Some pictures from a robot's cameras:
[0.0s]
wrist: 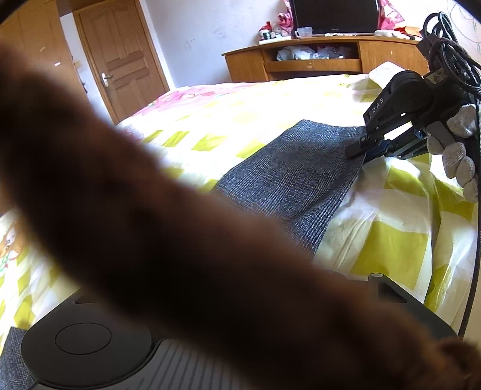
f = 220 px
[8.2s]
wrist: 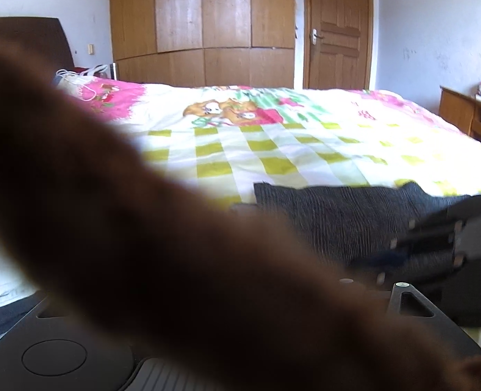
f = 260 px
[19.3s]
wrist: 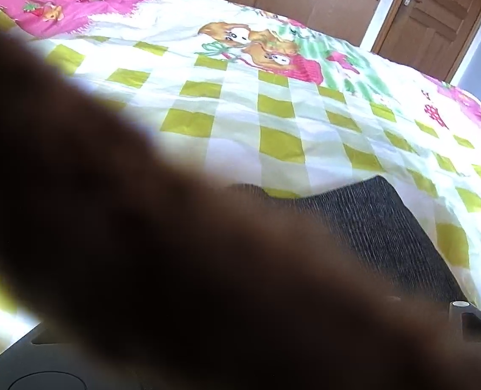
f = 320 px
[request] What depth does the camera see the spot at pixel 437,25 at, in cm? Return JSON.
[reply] {"answer_cm": 221.2}
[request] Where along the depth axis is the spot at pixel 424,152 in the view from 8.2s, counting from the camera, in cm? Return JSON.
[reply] {"answer_cm": 52.6}
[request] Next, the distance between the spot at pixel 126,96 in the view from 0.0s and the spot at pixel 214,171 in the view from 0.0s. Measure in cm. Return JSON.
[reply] {"answer_cm": 277.9}
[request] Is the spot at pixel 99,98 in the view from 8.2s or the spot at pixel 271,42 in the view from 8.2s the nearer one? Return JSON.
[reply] {"answer": "spot at pixel 99,98 in the view from 8.2s"}
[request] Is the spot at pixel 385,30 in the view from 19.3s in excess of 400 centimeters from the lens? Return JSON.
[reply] {"answer": false}
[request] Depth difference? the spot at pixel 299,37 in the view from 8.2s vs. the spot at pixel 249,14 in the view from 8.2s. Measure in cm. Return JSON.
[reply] {"answer_cm": 60.1}
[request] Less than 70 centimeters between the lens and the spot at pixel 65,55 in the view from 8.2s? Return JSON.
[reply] {"answer": false}
